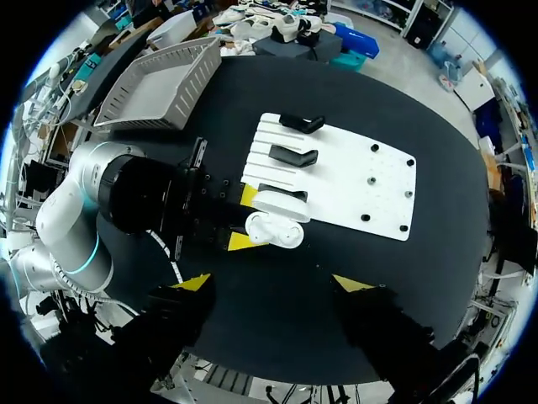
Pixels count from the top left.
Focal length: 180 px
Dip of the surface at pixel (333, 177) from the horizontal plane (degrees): 0
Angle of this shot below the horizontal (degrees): 81
